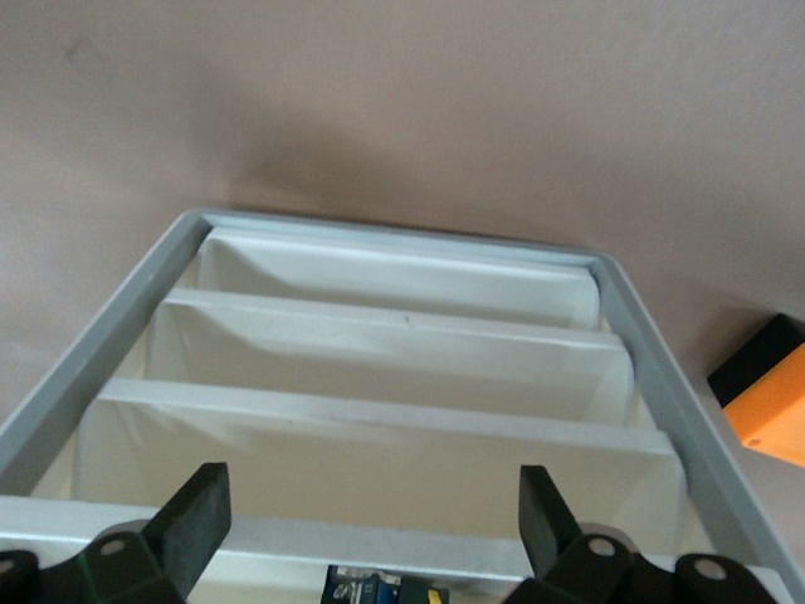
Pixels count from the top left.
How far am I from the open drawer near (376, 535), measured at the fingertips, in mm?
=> 14
